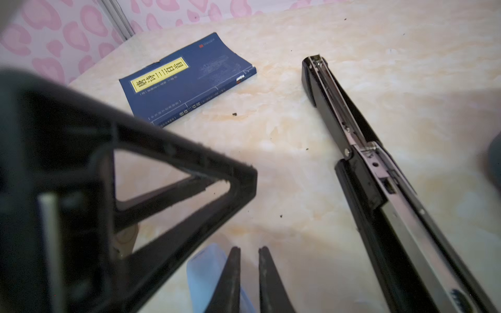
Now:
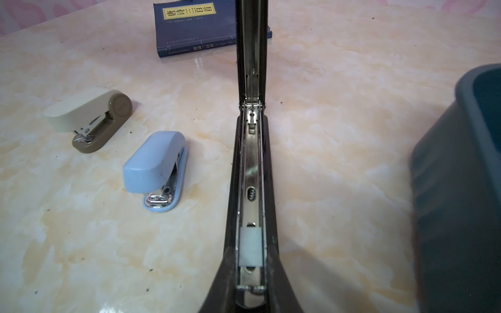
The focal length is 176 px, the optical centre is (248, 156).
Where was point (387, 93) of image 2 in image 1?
[412, 97]
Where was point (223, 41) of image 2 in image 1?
[209, 95]
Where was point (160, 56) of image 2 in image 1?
hidden
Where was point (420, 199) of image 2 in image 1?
out of view
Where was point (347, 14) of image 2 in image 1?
[317, 23]
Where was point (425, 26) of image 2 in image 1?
[400, 11]
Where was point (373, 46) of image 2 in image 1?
[363, 48]
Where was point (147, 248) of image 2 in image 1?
out of view
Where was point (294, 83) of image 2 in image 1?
[308, 118]
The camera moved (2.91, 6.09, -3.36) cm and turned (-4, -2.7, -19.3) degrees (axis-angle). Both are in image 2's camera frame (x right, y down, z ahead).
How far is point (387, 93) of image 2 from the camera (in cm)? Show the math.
In image 1: (412, 97)
Lens distortion: small
Corrected for the turn = (412, 97) rotated by (4, 2.7, 19.3) degrees = (444, 143)
Disparity in x = 444 - 387 = 57 px
Pixels from centre = 444 - 248 = 196 px
Depth = (focal length * move right - pixels from centre * move ahead) / disparity = (176 * 2.91 - 196 * (-3.36)) / 57 = (512.16 - (-658.56)) / 57 = 1170.72 / 57 = 20.5 cm
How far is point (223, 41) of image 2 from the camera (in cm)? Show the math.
In image 1: (209, 95)
Lens distortion: small, but non-square pixels can throw off triangulation
Depth: about 28.0 cm
